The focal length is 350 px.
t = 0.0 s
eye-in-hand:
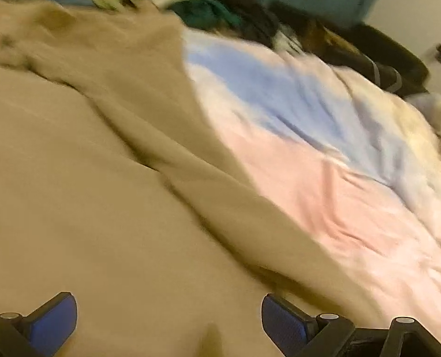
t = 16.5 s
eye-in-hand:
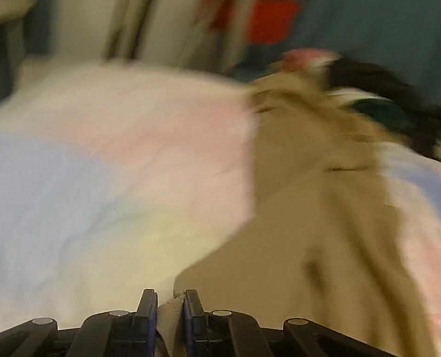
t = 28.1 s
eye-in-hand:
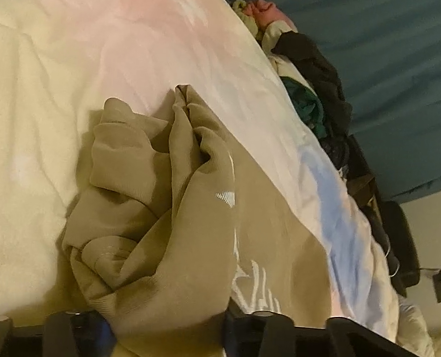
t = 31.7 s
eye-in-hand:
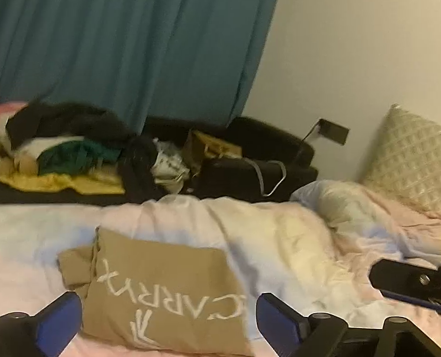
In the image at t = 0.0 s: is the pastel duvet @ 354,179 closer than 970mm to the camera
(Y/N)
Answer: Y
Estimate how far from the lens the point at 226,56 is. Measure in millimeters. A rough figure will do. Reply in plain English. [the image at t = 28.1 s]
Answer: Approximately 439mm.
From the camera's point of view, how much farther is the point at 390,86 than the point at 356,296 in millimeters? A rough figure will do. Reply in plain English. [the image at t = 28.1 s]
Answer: The point at 390,86 is 1017mm farther back.
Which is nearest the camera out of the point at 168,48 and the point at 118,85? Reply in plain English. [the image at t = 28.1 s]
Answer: The point at 118,85, I think.
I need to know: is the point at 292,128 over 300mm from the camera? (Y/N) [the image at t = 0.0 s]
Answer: Y
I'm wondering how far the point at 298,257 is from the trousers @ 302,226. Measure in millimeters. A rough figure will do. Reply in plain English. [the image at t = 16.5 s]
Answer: I'd say 47mm.
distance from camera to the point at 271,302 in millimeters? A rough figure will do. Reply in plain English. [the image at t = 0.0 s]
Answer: Its depth is about 122mm.
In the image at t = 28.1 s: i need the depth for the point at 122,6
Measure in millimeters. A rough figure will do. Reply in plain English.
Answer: That's 270mm.
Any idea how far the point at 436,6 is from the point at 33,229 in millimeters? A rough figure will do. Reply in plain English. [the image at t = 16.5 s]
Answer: Best guess: 1908mm.
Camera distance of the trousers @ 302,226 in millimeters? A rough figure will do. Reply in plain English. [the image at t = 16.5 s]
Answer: Looks like 360mm.
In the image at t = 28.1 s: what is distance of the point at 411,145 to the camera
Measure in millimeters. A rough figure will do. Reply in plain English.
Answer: I'd say 1771mm.
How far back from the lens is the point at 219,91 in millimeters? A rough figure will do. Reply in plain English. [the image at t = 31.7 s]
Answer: Roughly 2006mm.
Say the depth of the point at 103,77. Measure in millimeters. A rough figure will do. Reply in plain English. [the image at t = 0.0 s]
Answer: The camera is 327mm from the point at 103,77.
